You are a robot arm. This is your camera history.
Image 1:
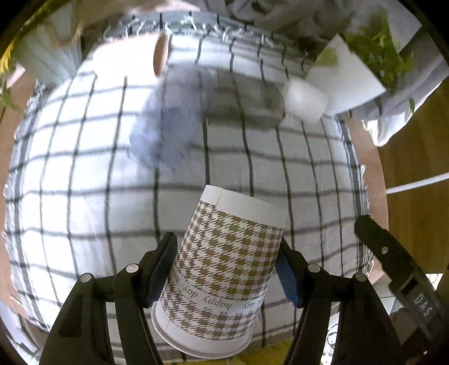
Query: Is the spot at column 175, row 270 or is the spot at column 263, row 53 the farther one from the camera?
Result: The spot at column 263, row 53
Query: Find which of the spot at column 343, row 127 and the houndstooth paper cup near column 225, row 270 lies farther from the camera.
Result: The spot at column 343, row 127
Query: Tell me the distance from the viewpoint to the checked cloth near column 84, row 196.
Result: 6 inches
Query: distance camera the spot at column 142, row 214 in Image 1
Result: 7 inches
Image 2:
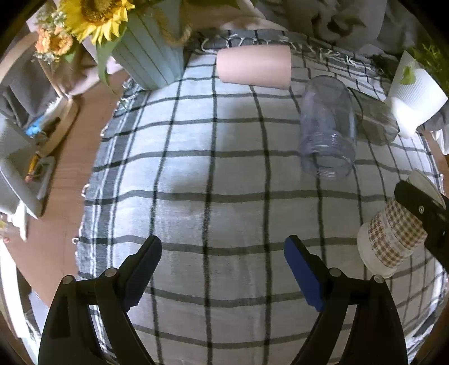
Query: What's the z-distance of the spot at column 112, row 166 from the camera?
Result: 8 inches
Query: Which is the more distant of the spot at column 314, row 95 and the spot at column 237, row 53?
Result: The spot at column 237, row 53
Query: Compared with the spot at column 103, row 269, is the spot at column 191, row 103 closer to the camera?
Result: No
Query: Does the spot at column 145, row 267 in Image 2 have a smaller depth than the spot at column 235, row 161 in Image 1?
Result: Yes
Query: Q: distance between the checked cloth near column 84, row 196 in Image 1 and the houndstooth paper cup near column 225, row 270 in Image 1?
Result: 7 inches
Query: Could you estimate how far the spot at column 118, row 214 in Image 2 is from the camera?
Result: 7 inches
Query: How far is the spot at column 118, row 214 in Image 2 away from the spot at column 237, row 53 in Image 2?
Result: 10 inches
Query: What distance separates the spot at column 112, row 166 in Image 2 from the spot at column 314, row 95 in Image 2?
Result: 11 inches
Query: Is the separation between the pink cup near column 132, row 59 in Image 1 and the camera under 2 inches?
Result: No
